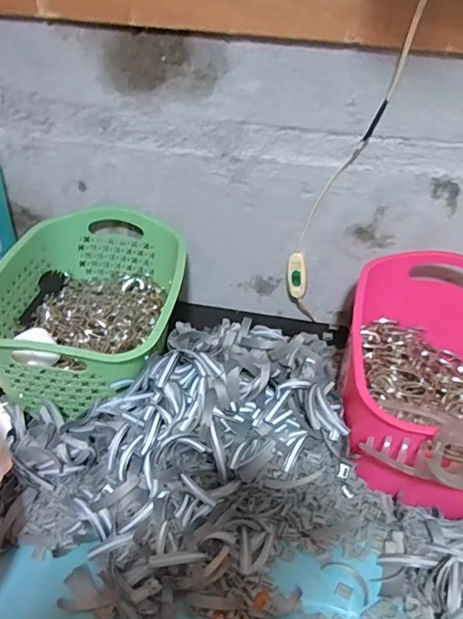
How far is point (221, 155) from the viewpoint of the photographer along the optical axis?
60.5cm

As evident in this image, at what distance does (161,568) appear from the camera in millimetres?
375

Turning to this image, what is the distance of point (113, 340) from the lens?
0.555 meters

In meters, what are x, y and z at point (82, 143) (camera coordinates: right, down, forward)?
(-0.179, -0.191, 0.609)

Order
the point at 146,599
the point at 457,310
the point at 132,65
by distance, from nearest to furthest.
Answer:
the point at 146,599
the point at 132,65
the point at 457,310

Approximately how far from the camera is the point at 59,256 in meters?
0.642

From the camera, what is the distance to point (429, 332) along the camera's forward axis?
633mm

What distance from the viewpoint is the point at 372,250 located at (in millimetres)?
651

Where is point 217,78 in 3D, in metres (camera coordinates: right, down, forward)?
(-0.018, -0.229, 0.554)

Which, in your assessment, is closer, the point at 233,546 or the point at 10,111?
the point at 233,546

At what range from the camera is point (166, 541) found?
1.284 ft

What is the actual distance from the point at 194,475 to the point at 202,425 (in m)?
0.047

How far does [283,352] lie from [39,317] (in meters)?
0.286

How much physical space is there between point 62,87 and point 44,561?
1.608ft

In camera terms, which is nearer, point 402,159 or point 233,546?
point 233,546

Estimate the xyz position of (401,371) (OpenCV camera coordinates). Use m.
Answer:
(0.186, 0.073, 0.573)

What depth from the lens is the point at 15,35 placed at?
539mm

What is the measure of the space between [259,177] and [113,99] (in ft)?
0.598

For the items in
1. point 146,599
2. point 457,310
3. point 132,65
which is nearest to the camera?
point 146,599

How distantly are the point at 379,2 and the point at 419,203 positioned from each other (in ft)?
0.661

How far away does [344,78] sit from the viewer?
0.543 m

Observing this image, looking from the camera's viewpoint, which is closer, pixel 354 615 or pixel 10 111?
pixel 354 615

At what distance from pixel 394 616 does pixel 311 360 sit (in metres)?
0.308
